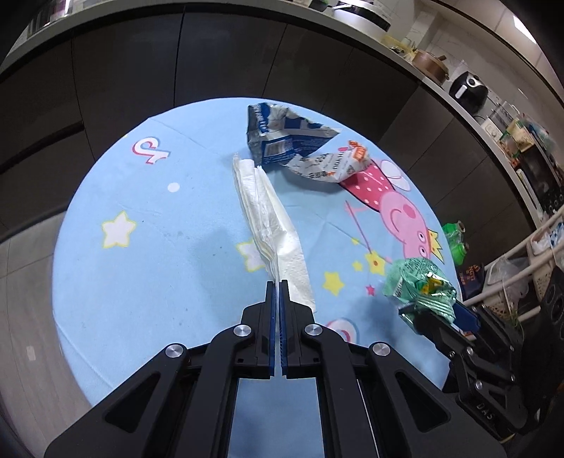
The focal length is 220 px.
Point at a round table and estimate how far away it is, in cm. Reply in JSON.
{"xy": [148, 247], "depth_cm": 16.7}
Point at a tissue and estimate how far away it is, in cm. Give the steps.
Location: (268, 218)
Endpoints: (255, 243), (293, 226)
Span in pixels = sqrt((293 - 255)^2 + (243 - 226)^2) = 42 px
Real span ≈ 3.0 cm
Distance = focal length * real span / span in pixels = 220 * 3.0 / 42 = 15.7 cm
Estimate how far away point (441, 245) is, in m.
0.29
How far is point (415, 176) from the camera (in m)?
1.21
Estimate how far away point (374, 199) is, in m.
0.29
